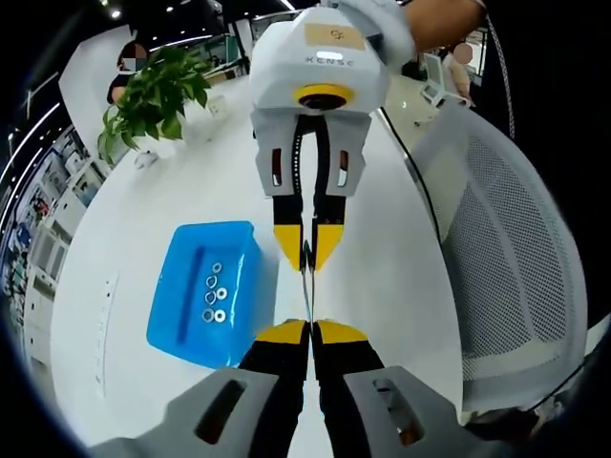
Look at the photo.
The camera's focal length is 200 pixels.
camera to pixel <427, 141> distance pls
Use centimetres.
29.3cm
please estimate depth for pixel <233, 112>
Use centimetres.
61.4cm
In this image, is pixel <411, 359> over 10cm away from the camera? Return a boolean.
True
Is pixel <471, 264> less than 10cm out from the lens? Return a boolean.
False
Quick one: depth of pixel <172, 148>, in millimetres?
479mm
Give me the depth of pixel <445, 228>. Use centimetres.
28.8cm
